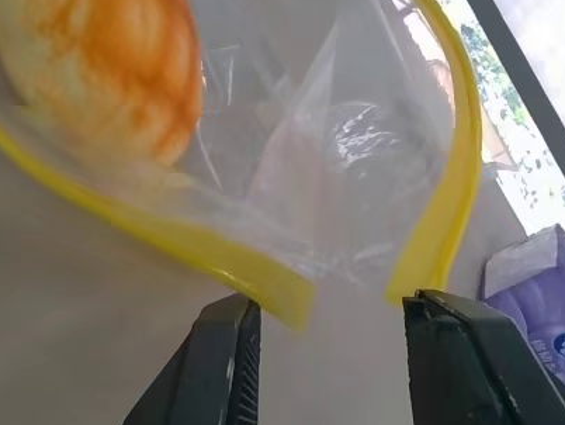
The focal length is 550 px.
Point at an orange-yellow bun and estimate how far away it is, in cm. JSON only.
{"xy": [87, 23], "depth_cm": 12.2}
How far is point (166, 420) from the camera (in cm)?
6.4
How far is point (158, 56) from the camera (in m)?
0.131
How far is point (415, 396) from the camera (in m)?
0.090
